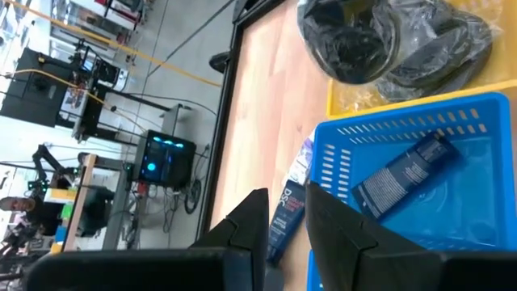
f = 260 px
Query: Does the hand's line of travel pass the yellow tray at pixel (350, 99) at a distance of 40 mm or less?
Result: no
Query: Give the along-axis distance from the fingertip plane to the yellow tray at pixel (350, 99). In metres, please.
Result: 0.193 m
